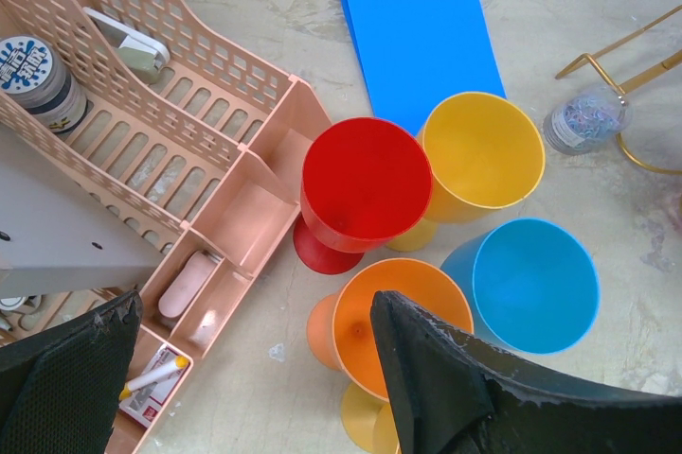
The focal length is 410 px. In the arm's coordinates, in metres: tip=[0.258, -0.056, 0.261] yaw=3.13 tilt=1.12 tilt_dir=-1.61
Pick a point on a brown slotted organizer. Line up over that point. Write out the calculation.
Brown slotted organizer: pixel (184, 150)
Going straight down, the gripper lands at: (261, 332)
Gap right in the image: about -0.083 m
Gap up in the image: about 0.183 m
Image right, in the arm's axes = (cos(yaw), sin(yaw)) = (cos(3.13), sin(3.13)) = (-1.000, 0.012)
Image up, in the arm's axes = (-sin(yaw), cos(yaw)) = (-0.012, -1.000)
Move = gap right * image right + gap up * image up = -0.083 * (-1.000, 0.012) + 0.183 * (-0.012, -1.000) = (0.081, -0.184) m
Goal = tip + move = (0.258, -0.056) + (0.081, -0.184) = (0.339, -0.240) m
Length of the move = sqrt(0.081^2 + (-0.184)^2) = 0.201 m
Lined up before moving (within 0.02 m)? 0.201 >= 0.02, so no
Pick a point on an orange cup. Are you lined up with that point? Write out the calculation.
Orange cup: pixel (349, 326)
Going straight down, the gripper lands at: (261, 332)
Gap right in the image: about 0.071 m
Gap up in the image: about 0.002 m
Image right, in the arm's axes = (cos(yaw), sin(yaw)) = (cos(3.13), sin(3.13)) = (-1.000, 0.012)
Image up, in the arm's axes = (-sin(yaw), cos(yaw)) = (-0.012, -1.000)
Move = gap right * image right + gap up * image up = 0.071 * (-1.000, 0.012) + 0.002 * (-0.012, -1.000) = (-0.071, -0.001) m
Goal = tip + move = (0.258, -0.056) + (-0.071, -0.001) = (0.187, -0.057) m
Length of the move = sqrt((-0.071)^2 + (-0.001)^2) = 0.071 m
Lined up (within 0.02 m)? 0.071 >= 0.02, so no
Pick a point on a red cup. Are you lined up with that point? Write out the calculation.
Red cup: pixel (365, 194)
Going straight down, the gripper lands at: (261, 332)
Gap right in the image: about 0.079 m
Gap up in the image: about 0.101 m
Image right, in the arm's axes = (cos(yaw), sin(yaw)) = (cos(3.13), sin(3.13)) = (-1.000, 0.012)
Image up, in the arm's axes = (-sin(yaw), cos(yaw)) = (-0.012, -1.000)
Move = gap right * image right + gap up * image up = 0.079 * (-1.000, 0.012) + 0.101 * (-0.012, -1.000) = (-0.080, -0.100) m
Goal = tip + move = (0.258, -0.056) + (-0.080, -0.100) = (0.178, -0.156) m
Length of the move = sqrt((-0.080)^2 + (-0.100)^2) = 0.128 m
Lined up (within 0.02 m)? 0.128 >= 0.02, so no
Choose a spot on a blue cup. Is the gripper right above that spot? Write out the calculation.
Blue cup: pixel (521, 270)
Going straight down, the gripper lands at: (261, 332)
Gap right in the image: about 0.191 m
Gap up in the image: about 0.039 m
Image right, in the arm's axes = (cos(yaw), sin(yaw)) = (cos(3.13), sin(3.13)) = (-1.000, 0.012)
Image up, in the arm's axes = (-sin(yaw), cos(yaw)) = (-0.012, -1.000)
Move = gap right * image right + gap up * image up = 0.191 * (-1.000, 0.012) + 0.039 * (-0.012, -1.000) = (-0.191, -0.037) m
Goal = tip + move = (0.258, -0.056) + (-0.191, -0.037) = (0.067, -0.093) m
Length of the move = sqrt((-0.191)^2 + (-0.037)^2) = 0.195 m
Lined up (within 0.02 m)? 0.195 >= 0.02, so no
